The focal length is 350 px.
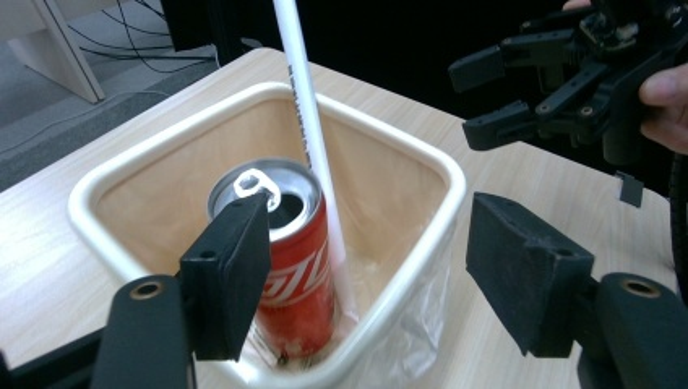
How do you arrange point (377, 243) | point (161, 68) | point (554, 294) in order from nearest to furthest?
point (554, 294) → point (377, 243) → point (161, 68)

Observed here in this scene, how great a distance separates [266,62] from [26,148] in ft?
4.41

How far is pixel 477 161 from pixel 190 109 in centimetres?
37.7

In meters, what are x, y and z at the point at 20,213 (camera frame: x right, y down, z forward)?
(-0.316, 0.018, 0.341)

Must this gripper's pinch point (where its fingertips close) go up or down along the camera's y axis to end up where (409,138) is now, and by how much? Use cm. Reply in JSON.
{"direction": "up", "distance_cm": 4.2}

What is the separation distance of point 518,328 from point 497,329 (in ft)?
0.81

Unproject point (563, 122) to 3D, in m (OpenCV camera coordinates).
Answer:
(0.126, -0.042, 0.200)

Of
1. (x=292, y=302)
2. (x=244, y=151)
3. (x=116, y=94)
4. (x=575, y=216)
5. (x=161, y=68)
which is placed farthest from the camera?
(x=161, y=68)

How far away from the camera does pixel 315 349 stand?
0.23 metres

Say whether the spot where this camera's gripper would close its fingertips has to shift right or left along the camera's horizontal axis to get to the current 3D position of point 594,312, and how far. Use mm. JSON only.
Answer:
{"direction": "right", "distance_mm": 35}

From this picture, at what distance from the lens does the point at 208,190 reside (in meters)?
0.24

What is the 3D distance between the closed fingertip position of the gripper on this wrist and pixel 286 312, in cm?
10.4

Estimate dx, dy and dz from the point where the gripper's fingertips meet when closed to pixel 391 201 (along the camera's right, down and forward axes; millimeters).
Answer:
(25, -2, 140)

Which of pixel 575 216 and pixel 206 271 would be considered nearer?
pixel 206 271

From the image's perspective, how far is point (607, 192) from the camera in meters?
0.40

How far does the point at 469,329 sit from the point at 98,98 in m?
1.80

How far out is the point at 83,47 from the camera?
1.83 metres

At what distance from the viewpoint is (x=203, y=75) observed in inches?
67.92

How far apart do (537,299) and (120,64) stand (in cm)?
215.9

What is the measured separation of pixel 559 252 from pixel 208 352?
0.07 meters

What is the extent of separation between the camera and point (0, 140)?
1.36 metres

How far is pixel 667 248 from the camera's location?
351 millimetres

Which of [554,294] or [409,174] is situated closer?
[554,294]

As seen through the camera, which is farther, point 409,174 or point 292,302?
point 409,174

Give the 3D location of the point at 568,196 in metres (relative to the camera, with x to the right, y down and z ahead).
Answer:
(0.252, 0.002, 0.394)

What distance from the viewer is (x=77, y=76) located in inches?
57.03

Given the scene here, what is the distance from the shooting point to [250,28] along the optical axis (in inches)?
62.15
